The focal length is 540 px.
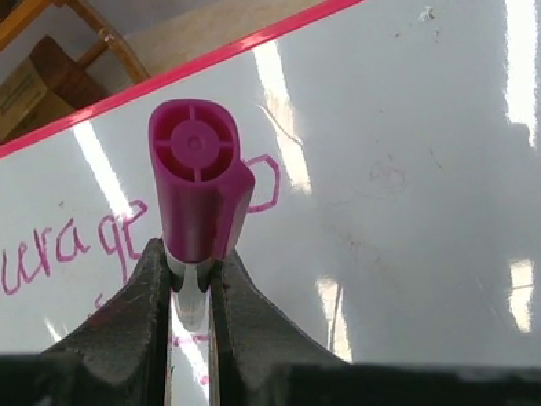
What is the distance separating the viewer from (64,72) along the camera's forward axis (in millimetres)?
539

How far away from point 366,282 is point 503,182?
0.059 m

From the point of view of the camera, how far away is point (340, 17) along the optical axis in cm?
20.4

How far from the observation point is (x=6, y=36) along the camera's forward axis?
1.468ft

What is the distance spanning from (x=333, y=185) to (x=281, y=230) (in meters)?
0.028

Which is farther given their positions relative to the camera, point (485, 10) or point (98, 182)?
point (98, 182)

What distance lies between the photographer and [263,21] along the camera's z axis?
1.746ft

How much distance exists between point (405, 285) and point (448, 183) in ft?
0.130

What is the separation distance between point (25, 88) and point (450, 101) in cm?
49.4

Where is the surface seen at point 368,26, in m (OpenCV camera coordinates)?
(0.036, -0.065, 0.201)

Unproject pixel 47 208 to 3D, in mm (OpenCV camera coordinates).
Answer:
(-111, 3, 259)

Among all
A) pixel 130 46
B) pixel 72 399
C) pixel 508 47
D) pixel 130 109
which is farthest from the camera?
pixel 130 46

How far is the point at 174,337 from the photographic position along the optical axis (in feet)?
0.793

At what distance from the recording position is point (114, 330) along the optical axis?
85mm

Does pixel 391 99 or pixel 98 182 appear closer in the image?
pixel 391 99

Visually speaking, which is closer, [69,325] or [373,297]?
[373,297]

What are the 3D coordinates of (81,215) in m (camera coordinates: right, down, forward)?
(-0.091, 0.006, 0.252)

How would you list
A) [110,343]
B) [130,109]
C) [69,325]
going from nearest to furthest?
[110,343], [130,109], [69,325]

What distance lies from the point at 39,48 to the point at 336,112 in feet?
1.617

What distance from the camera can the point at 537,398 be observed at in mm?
36

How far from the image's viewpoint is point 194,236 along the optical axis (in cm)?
8.9

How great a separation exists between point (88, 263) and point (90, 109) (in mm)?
74

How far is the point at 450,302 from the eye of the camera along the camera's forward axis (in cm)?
19.8
